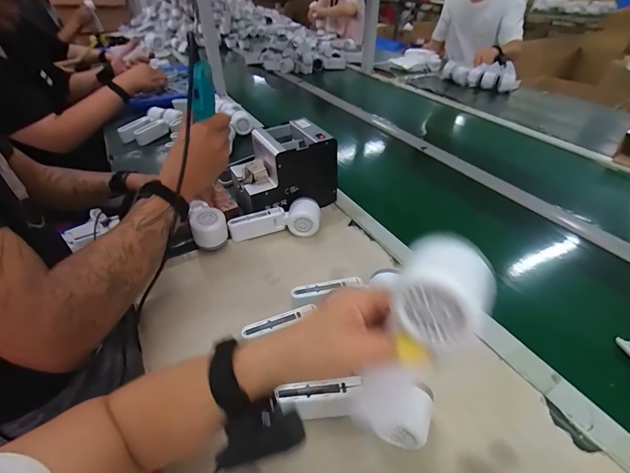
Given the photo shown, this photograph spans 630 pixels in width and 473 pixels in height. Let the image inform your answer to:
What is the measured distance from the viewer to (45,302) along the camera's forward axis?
33.7 cm

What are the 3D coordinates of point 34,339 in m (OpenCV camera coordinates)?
(-0.278, 0.101, 0.334)

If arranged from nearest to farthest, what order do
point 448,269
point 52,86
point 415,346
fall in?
point 448,269, point 415,346, point 52,86

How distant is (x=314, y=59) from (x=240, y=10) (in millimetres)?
971

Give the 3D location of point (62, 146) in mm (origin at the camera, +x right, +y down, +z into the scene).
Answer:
(-723, -258, 967)

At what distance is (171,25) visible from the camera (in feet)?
5.682

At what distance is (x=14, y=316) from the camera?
0.325 m

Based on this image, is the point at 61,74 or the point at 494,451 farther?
the point at 61,74

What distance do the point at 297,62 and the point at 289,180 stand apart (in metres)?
1.007

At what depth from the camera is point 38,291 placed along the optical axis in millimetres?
339

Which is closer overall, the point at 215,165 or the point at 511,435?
the point at 511,435

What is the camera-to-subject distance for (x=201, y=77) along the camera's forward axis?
0.478m

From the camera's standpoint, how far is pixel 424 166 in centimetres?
149.8

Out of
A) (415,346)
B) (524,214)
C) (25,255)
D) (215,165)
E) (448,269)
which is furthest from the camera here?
(524,214)

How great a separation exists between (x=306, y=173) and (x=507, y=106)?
3.308 feet

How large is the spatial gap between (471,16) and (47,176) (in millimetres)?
1714

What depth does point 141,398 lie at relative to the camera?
11.66 inches

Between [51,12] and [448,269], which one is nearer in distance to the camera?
[448,269]

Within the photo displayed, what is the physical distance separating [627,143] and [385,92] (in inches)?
37.03

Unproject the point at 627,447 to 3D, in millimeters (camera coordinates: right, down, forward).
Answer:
(323, 218, 349)

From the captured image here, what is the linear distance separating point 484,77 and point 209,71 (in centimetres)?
111.0

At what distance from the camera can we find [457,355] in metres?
0.430

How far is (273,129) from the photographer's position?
679 mm
